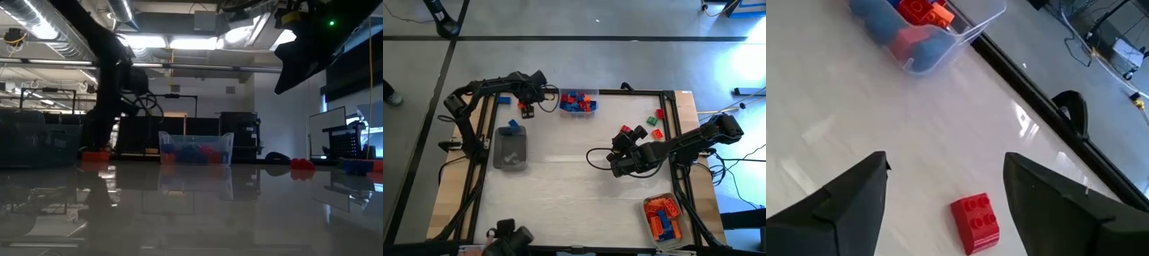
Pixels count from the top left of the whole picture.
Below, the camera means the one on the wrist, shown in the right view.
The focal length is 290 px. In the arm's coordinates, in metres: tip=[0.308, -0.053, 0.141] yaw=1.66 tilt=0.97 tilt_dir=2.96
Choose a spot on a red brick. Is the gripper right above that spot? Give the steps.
Red brick: at (975, 221)
Going straight down, the gripper lands at: (861, 233)
Offset right in the image ~ 0.100 m
Offset up in the image ~ 0.014 m
Image right, in the arm's axes = (cos(yaw), sin(yaw)) = (cos(1.66), sin(1.66)) = (-0.089, 0.996)
Image up, in the arm's axes = (-sin(yaw), cos(yaw)) = (-0.996, -0.089)
Move = offset right * image right + offset up * image up = 0.100 * (-0.089, 0.996) + 0.014 * (-0.996, -0.089) = (-0.023, 0.098) m
Target = tip + move = (0.308, -0.053) + (-0.023, 0.098) = (0.285, 0.045) m
Distance to move = sqrt((-0.023)**2 + 0.098**2) = 0.101 m
Lined up (within 0.02 m)? 0.101 >= 0.02, so no
